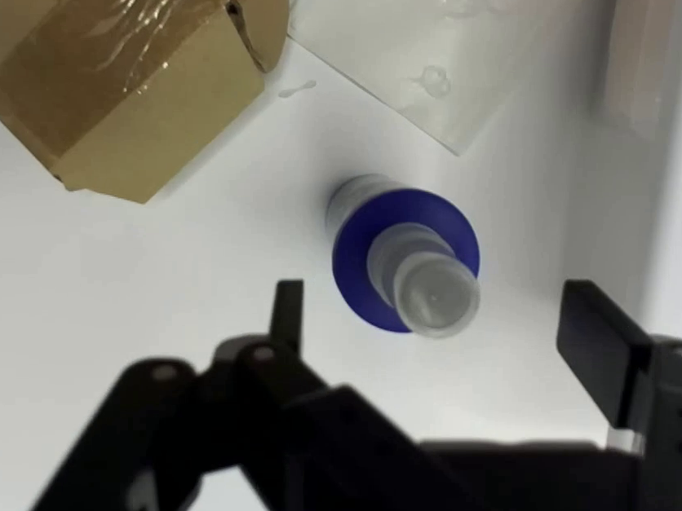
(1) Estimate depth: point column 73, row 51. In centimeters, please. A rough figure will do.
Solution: 27
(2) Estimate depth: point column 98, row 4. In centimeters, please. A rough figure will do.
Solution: 26
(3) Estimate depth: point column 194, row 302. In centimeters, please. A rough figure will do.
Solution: 35
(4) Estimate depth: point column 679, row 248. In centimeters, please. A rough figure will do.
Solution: 24
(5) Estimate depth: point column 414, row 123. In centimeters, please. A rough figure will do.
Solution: 34
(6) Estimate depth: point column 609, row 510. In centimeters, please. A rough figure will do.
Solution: 9
